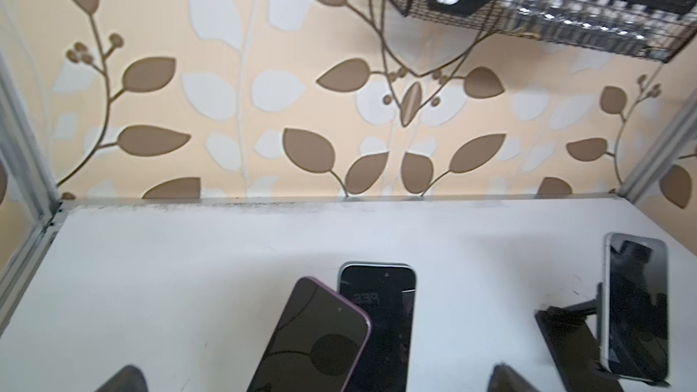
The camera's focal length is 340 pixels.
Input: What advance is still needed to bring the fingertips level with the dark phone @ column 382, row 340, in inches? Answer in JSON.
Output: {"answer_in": 6}
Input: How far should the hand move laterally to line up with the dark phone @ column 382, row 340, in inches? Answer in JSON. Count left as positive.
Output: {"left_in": -2}
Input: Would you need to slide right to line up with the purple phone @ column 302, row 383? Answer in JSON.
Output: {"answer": false}
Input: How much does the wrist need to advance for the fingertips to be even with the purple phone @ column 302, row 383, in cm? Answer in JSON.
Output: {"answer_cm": 12}
